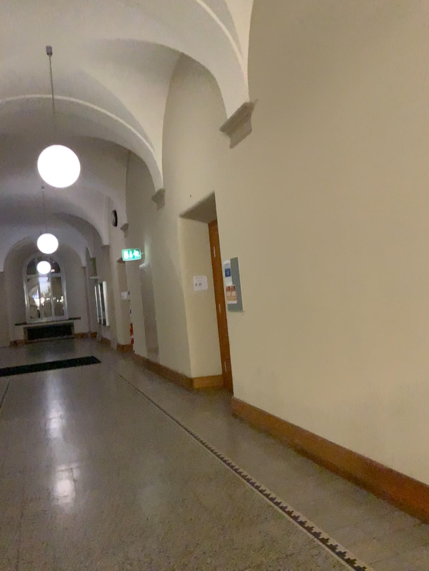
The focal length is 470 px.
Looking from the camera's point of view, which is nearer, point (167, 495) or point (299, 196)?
point (167, 495)

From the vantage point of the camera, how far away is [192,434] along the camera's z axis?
16.1 feet

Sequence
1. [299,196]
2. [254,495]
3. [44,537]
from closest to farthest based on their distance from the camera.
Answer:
[44,537]
[254,495]
[299,196]

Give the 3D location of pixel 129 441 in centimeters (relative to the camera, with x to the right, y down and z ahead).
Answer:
(-86, 166, 485)

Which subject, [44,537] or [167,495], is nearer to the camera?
[44,537]

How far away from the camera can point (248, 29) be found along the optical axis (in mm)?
4520

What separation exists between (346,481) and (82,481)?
2.11 meters

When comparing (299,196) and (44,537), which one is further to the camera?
(299,196)

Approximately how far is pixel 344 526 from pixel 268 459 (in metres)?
1.27

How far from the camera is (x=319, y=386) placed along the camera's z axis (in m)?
3.83

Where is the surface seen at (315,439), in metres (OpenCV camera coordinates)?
(0.83, 1.32, 3.89)

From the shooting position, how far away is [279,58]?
4023mm

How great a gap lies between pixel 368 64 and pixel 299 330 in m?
2.11

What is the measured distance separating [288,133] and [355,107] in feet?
2.91

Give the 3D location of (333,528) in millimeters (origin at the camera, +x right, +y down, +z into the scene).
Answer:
(707, 1480, 2809)

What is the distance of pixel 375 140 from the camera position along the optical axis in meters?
2.99

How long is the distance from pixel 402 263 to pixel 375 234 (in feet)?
0.98

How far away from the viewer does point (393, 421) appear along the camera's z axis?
3035 mm

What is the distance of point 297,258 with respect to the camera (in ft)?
13.2

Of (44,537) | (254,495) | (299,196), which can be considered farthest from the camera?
(299,196)

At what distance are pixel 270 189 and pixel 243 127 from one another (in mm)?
839

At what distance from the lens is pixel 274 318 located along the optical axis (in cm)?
448

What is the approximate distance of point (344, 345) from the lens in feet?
11.4
